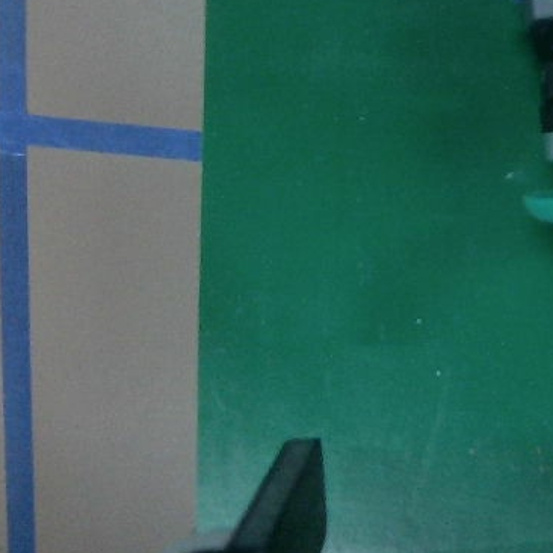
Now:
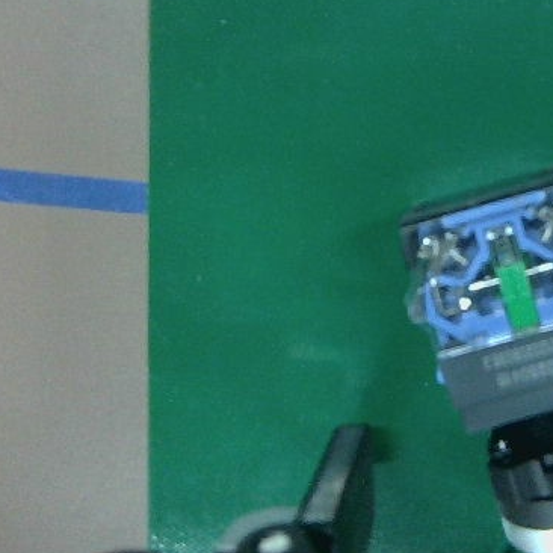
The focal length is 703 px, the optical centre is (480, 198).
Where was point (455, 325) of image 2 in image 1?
moved
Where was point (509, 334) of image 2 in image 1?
moved
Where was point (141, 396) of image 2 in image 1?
[185, 333]
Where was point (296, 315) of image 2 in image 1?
[341, 226]
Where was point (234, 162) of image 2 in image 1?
[286, 85]
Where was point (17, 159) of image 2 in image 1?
[72, 108]
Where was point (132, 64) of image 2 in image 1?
[180, 18]
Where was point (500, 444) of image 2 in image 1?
moved
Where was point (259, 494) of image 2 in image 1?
[305, 394]
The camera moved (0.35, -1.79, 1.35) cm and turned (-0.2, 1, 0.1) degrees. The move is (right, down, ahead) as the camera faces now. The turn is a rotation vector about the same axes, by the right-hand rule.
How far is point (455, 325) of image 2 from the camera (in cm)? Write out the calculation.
In image 1: it moved, so can't triangulate
Estimated depth ≈ 12.6 cm
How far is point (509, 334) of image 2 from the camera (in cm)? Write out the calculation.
In image 1: it moved, so can't triangulate
Estimated depth ≈ 12.5 cm
